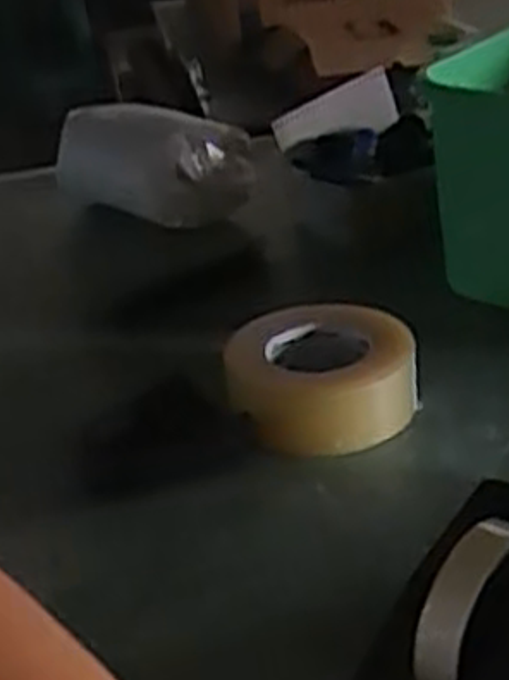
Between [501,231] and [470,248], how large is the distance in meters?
0.031

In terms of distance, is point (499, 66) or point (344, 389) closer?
point (344, 389)

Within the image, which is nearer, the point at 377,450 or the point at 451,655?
the point at 451,655

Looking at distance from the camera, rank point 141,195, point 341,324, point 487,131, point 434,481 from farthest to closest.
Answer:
point 141,195 > point 487,131 > point 341,324 > point 434,481

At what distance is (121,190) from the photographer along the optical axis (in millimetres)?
1195

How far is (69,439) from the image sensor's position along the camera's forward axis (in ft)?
2.691

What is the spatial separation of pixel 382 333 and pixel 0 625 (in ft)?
1.988

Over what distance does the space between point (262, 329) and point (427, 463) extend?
0.166 metres

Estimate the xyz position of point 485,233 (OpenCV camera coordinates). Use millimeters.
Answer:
(195, -90, 963)

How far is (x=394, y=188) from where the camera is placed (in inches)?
41.96

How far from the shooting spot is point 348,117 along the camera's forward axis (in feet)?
3.996

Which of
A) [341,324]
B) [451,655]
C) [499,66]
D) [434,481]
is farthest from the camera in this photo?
[499,66]

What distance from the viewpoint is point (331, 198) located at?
1.094 metres

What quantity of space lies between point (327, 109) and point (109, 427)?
0.524 meters

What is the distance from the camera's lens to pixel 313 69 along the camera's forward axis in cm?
213.1

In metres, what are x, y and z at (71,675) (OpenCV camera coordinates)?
(-0.039, 0.072, 0.249)

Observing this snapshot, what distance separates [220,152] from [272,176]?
0.191 ft

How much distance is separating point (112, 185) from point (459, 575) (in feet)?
2.614

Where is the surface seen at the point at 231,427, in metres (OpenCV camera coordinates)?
(-0.016, 0.060, 0.791)

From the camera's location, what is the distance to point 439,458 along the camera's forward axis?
791mm

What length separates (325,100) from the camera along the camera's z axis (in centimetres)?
119.2

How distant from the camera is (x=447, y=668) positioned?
0.468m

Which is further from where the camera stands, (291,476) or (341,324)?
(341,324)
